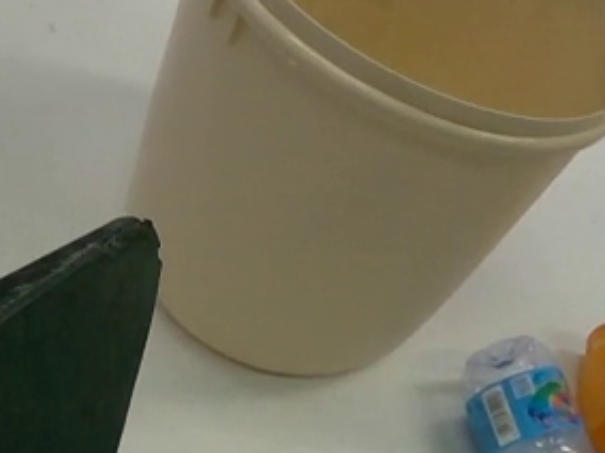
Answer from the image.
farther from camera: the spot at pixel x=415, y=227 or the spot at pixel x=554, y=366?
spot at pixel x=554, y=366
Please tell me the depth of the spot at pixel x=400, y=9 as seen from the camera. (in inches) No need to be exact.
21
Does the camera see the spot at pixel x=65, y=7 from a shorter distance than the spot at pixel x=13, y=381? (yes/no)
No
Which of the spot at pixel x=127, y=342 and the spot at pixel x=311, y=313 is at the greater distance from the camera?
spot at pixel x=311, y=313
If you measured straight from the spot at pixel x=65, y=7 to the spot at pixel x=13, y=381 with a ruler, what would you get, in inches? No need to be exact.
23
How far would I have to move to get from the spot at pixel x=127, y=342 to the spot at pixel x=554, y=366 in a straight line, in inches? No need to be exact.
16
